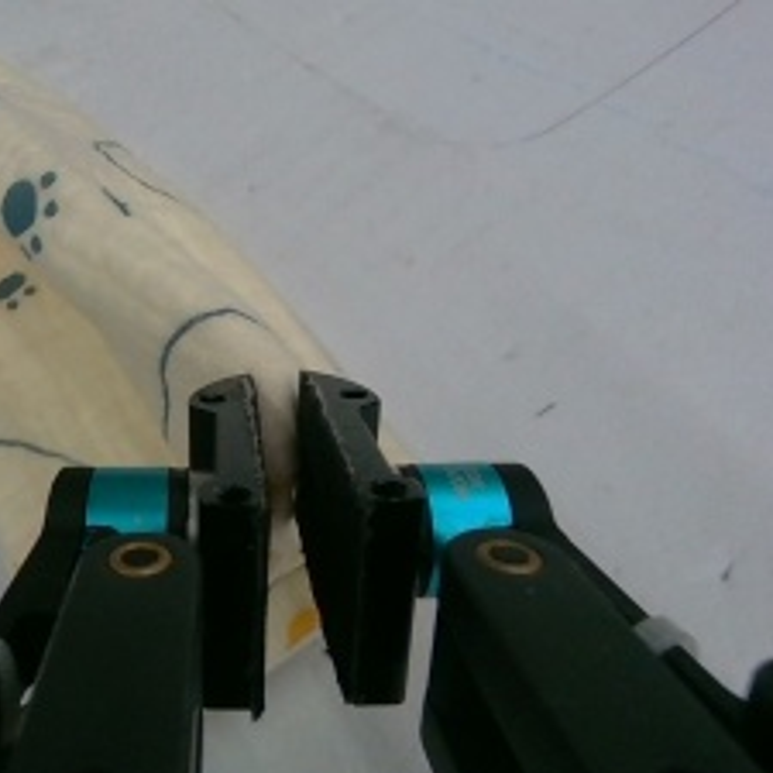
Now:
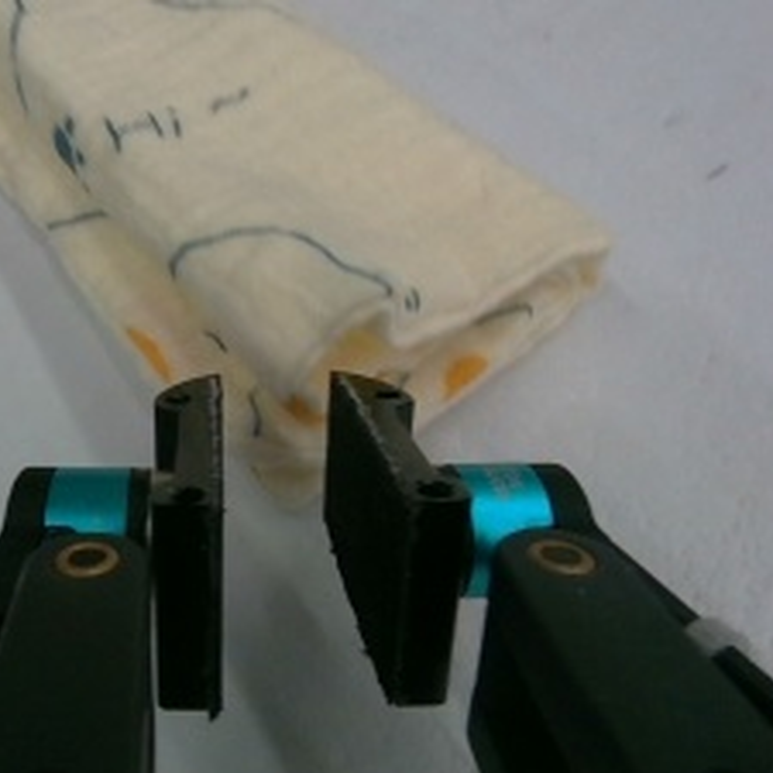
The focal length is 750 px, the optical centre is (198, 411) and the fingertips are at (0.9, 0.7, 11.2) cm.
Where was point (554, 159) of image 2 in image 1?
[408, 388]
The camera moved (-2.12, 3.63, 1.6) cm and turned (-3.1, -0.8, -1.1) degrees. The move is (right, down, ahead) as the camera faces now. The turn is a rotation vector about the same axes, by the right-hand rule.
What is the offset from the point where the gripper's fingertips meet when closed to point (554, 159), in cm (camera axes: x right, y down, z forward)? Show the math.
Same point in image 1: (408, 388)
Lens distortion: small
With the camera's turn undone = (408, 388) rotated by (3.1, 0.8, 1.1) degrees = (421, 351)
Shift in y = 351 − 159 = 192 px
Pixels from centre = 351 − 411 = -60 px
Depth = (focal length × move down − pixels from centre × move ahead) ÷ shift = (750 × 3.63 − (-60) × 1.6) ÷ 192 = (2722.5 − (-96)) ÷ 192 = 2818.5 ÷ 192 = 14.7 cm
Right of the camera = (x − centre x) × depth ÷ focal length = (554 − 198) × 14.7 ÷ 750 = 7.0 cm
Down from the camera = (y − centre y) × depth ÷ focal length = (159 − 411) × 14.7 ÷ 750 = -4.9 cm
Offset = (right, down, depth) − fingertips = (7.0, -4.9, 14.7) − (0.9, 0.7, 11.2) = (6.1, -5.6, 3.5) cm
Between the fingers? no
